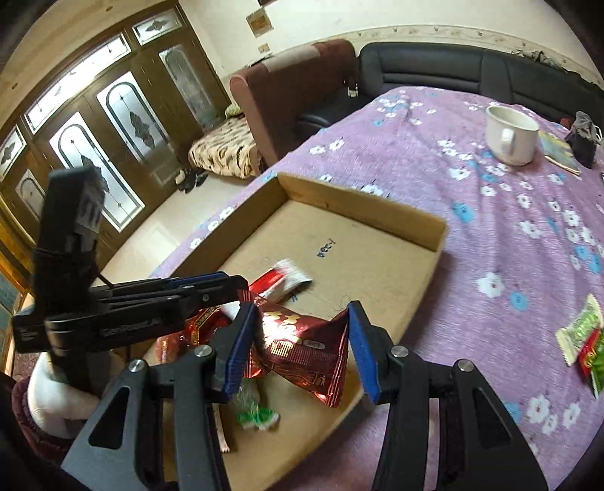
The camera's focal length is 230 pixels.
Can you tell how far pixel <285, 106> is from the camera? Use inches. 44.7 inches
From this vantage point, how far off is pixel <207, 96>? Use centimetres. 239.8 centimetres
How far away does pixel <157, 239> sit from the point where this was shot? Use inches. 80.6 inches
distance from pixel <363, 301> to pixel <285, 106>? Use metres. 1.289 metres
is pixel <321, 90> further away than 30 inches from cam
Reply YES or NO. YES
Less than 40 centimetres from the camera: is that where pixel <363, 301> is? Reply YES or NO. YES
